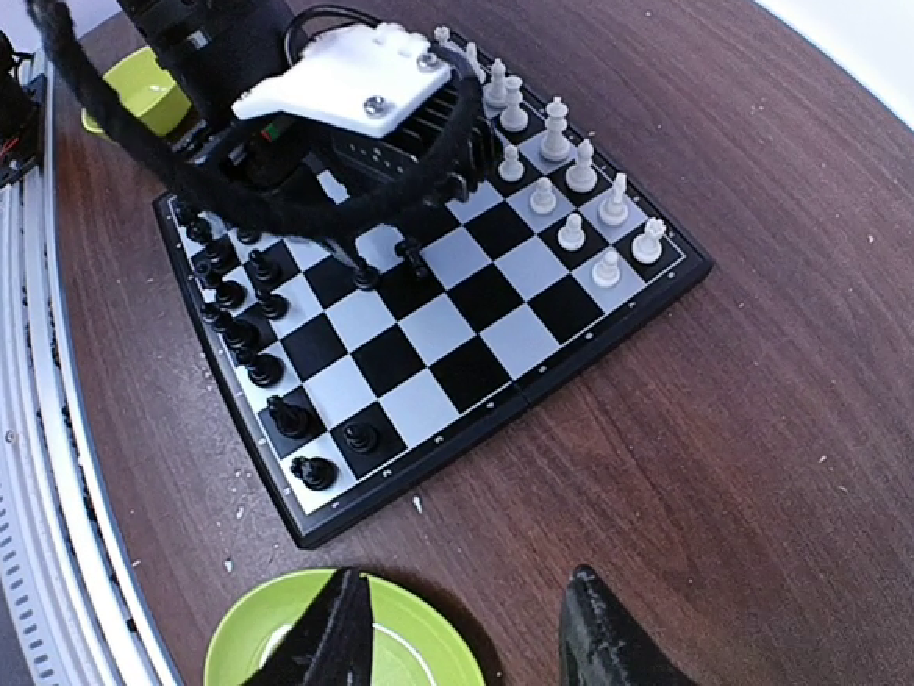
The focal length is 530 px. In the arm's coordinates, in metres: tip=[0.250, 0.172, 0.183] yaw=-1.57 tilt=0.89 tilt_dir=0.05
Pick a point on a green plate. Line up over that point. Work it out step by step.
Green plate: pixel (421, 650)
Where the gripper would land: (487, 570)
Error right in the picture ≈ -0.034 m
Error up in the picture ≈ -0.042 m
Picture right, in the arm's axes = (cos(yaw), sin(yaw)) = (cos(-1.57), sin(-1.57)) = (0.001, -1.000)
Picture up, in the arm's axes = (-sin(yaw), cos(yaw)) = (1.000, 0.001)
Move = error right * picture right + error up * picture up = -0.034 * (0.001, -1.000) + (-0.042) * (1.000, 0.001) = (-0.042, 0.034) m
Goal = tip + move = (0.250, 0.172) + (-0.042, 0.034) = (0.208, 0.206) m
Length of the move = sqrt((-0.042)^2 + 0.034^2) = 0.054 m
Lined up already (within 0.02 m)? 0.054 >= 0.02, so no
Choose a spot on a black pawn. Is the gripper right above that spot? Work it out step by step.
Black pawn: pixel (313, 471)
Where the gripper would land: (487, 570)
Error right in the picture ≈ -0.086 m
Error up in the picture ≈ 0.049 m
Picture right, in the arm's axes = (cos(yaw), sin(yaw)) = (cos(-1.57), sin(-1.57)) = (0.001, -1.000)
Picture up, in the arm's axes = (-sin(yaw), cos(yaw)) = (1.000, 0.001)
Move = error right * picture right + error up * picture up = -0.086 * (0.001, -1.000) + 0.049 * (1.000, 0.001) = (0.049, 0.086) m
Goal = tip + move = (0.250, 0.172) + (0.049, 0.086) = (0.299, 0.258) m
Length of the move = sqrt(0.049^2 + 0.086^2) = 0.099 m
Lined up (within 0.02 m)? 0.099 >= 0.02, so no
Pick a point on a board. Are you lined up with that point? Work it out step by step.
Board: pixel (438, 358)
Where the gripper would land: (487, 570)
Error right in the picture ≈ -0.023 m
Error up in the picture ≈ 0.111 m
Picture right, in the arm's axes = (cos(yaw), sin(yaw)) = (cos(-1.57), sin(-1.57)) = (0.001, -1.000)
Picture up, in the arm's axes = (-sin(yaw), cos(yaw)) = (1.000, 0.001)
Move = error right * picture right + error up * picture up = -0.023 * (0.001, -1.000) + 0.111 * (1.000, 0.001) = (0.111, 0.023) m
Goal = tip + move = (0.250, 0.172) + (0.111, 0.023) = (0.361, 0.195) m
Length of the move = sqrt(0.111^2 + 0.023^2) = 0.113 m
Lined up (within 0.02 m)? 0.113 >= 0.02, so no
